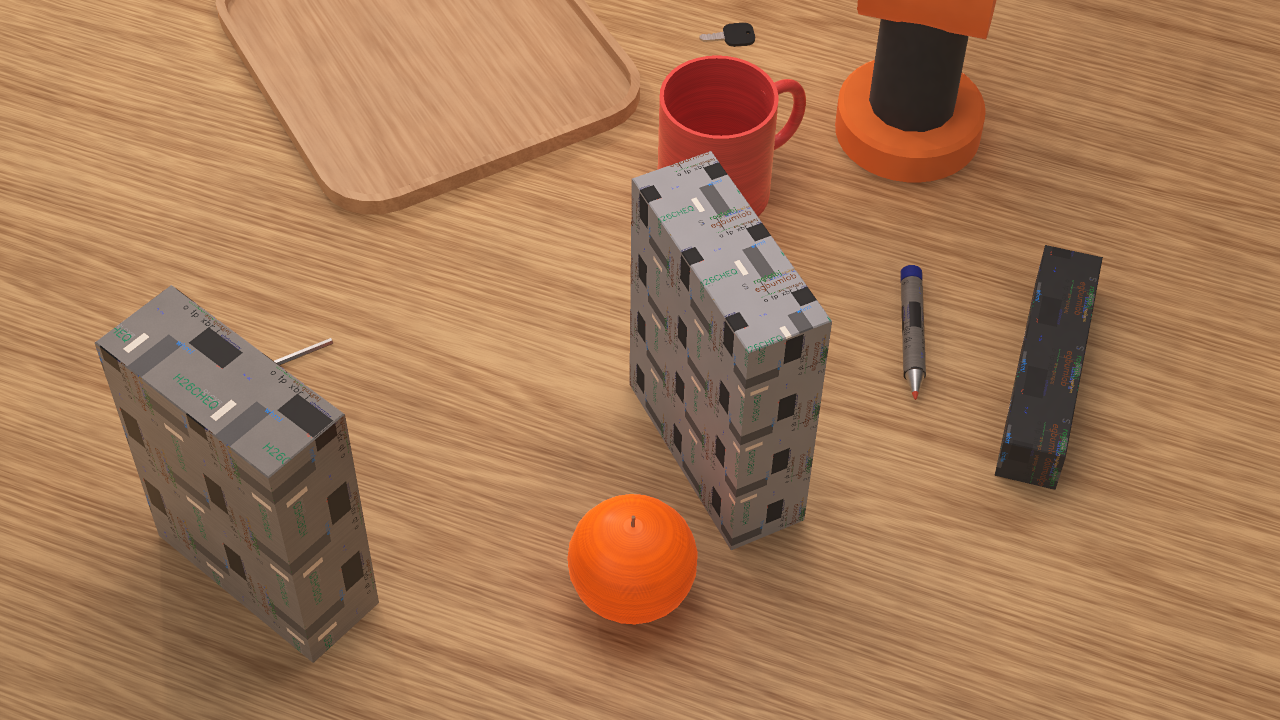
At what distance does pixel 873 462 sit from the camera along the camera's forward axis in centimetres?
134.4

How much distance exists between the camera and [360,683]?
1.23 meters

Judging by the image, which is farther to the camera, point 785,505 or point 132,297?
point 132,297

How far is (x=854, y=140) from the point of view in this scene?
150.4 cm

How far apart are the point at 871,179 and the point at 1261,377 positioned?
33.0 cm

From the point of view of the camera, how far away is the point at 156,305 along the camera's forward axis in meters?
1.16

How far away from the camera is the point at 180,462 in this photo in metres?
1.17

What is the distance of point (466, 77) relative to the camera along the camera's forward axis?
5.167ft

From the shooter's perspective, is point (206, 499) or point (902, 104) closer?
point (206, 499)

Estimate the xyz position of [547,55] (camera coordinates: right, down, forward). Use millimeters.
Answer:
(-76, -251, 1592)

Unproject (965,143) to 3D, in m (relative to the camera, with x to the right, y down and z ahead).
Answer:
(0.251, -0.167, 1.494)

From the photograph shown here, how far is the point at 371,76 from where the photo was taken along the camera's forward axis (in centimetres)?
157.4

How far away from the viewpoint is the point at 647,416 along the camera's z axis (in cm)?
136.7

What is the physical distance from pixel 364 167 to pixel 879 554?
51.5 centimetres

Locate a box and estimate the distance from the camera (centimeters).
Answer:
[243, 470], 109.9 centimeters

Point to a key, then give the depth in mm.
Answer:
(733, 35), 1610 mm

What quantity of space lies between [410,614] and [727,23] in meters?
0.62

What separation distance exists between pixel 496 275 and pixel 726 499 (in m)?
0.29
